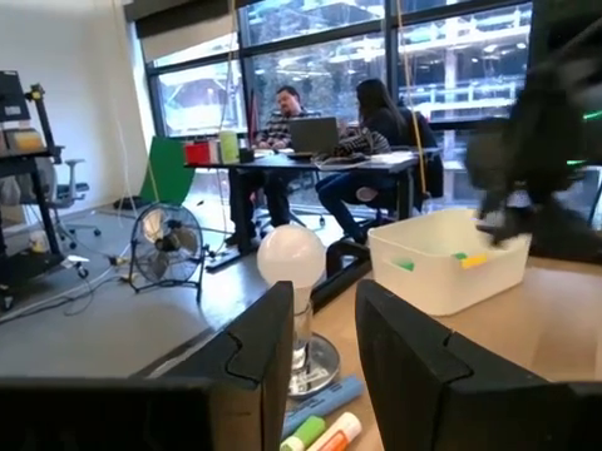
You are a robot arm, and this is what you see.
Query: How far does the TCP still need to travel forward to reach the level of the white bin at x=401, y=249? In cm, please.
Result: Approximately 35.9 centimetres.
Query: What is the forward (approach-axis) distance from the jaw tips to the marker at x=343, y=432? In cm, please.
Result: Approximately 13.9 centimetres.
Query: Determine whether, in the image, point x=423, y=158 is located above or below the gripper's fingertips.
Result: Above.
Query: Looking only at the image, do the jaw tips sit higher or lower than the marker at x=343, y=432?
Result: Higher.
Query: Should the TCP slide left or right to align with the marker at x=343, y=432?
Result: Right.
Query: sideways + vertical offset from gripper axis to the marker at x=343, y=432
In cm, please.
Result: Right 3.0 centimetres, down 19.5 centimetres.
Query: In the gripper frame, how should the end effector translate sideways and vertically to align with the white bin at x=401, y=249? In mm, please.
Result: Right 125 millimetres, down 137 millimetres.
